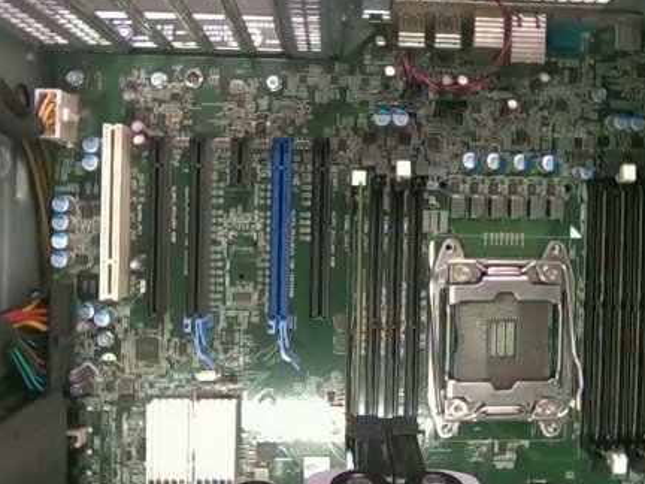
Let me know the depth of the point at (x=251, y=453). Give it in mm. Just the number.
310

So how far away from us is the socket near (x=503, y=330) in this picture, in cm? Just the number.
30.3

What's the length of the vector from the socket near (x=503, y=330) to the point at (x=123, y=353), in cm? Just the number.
19.6

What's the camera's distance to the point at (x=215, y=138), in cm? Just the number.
30.2

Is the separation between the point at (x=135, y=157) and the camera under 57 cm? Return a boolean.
True

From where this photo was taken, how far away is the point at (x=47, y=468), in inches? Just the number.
10.5

